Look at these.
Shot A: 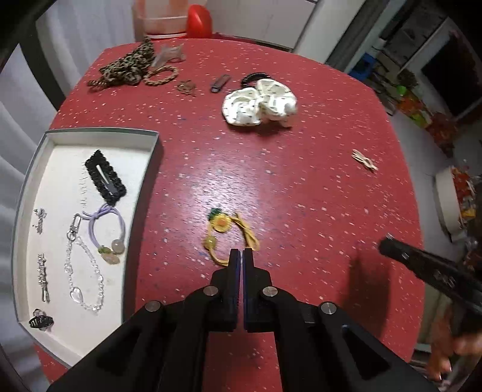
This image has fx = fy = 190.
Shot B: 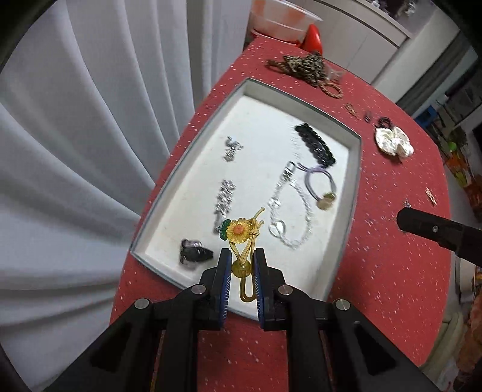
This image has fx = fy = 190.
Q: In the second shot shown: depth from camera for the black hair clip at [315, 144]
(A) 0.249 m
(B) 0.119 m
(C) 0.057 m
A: (A)
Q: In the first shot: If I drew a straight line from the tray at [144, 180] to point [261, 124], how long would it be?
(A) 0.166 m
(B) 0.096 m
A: (A)
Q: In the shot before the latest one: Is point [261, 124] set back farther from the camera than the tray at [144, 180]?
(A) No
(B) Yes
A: (B)
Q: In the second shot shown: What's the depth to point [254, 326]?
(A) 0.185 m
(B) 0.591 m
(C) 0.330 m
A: (A)
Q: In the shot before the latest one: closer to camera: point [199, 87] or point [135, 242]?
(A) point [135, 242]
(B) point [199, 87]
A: (A)
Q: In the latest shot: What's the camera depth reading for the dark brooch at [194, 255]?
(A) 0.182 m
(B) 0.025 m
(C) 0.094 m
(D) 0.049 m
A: (A)
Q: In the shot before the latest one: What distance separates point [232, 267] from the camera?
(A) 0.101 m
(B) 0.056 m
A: (A)
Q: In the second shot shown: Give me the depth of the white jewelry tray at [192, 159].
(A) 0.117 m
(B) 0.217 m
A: (B)
